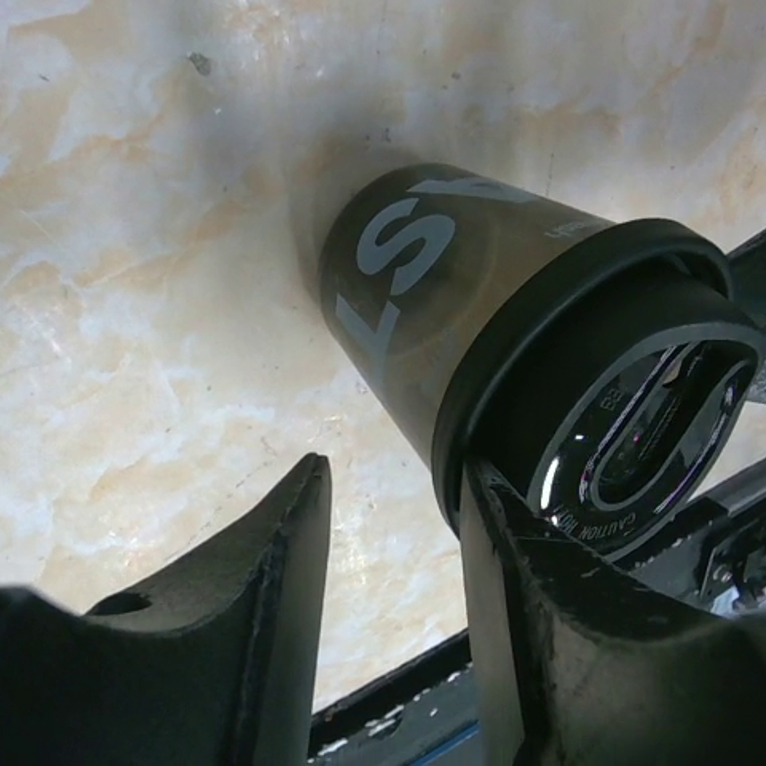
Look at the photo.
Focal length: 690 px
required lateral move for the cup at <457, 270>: right
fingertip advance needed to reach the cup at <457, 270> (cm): 4
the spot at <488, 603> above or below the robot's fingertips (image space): below
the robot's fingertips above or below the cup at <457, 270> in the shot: below
